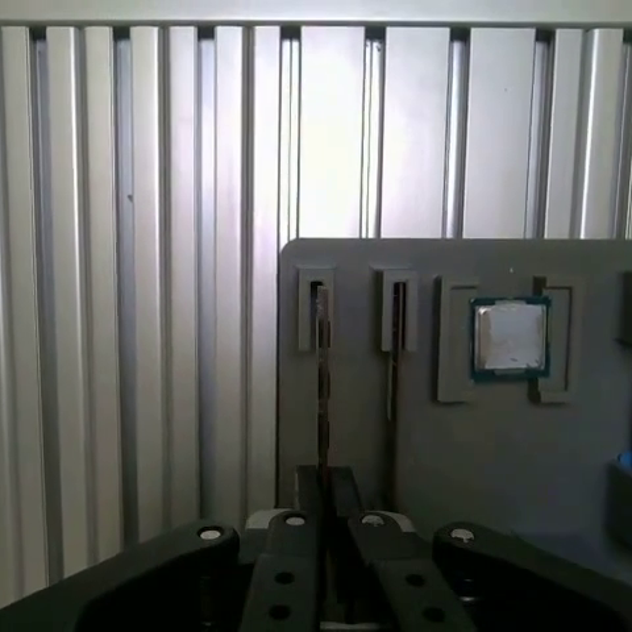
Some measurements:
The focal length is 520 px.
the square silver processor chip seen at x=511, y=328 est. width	3 centimeters
